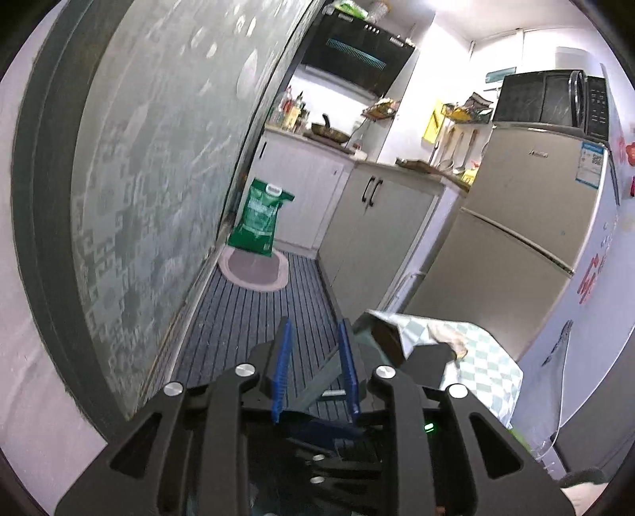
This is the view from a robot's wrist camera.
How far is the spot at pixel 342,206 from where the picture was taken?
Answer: Estimated at 55.3 in.
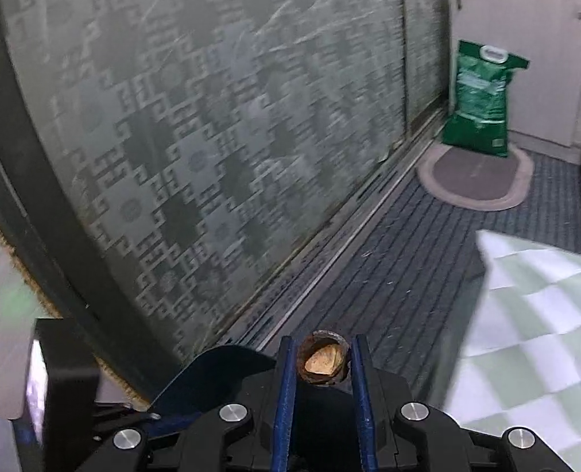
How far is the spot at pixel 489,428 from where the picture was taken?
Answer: Estimated at 4.4 in.
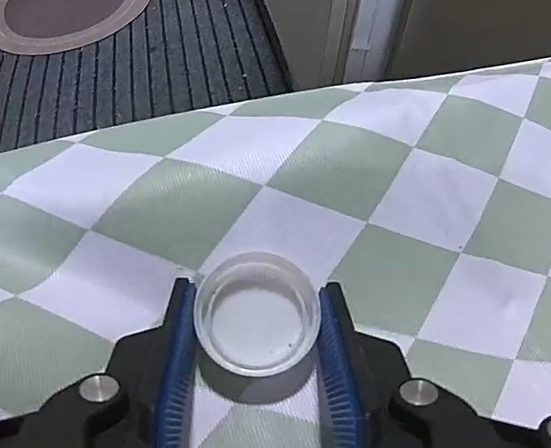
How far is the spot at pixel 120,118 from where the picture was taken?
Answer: Estimated at 29.7 in.
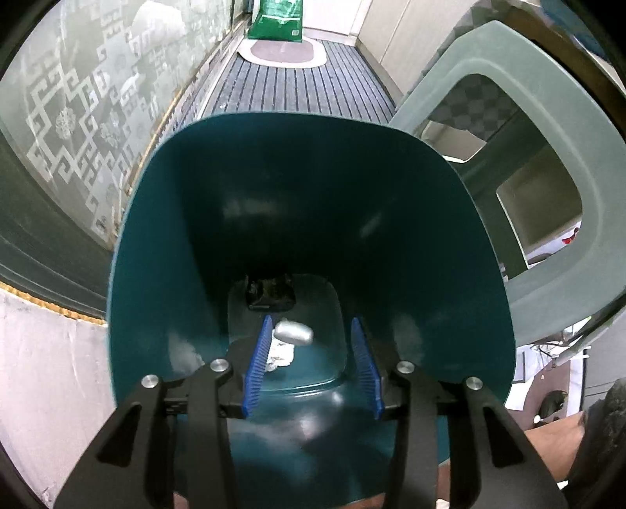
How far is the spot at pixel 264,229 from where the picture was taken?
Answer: Estimated at 9.9 in.
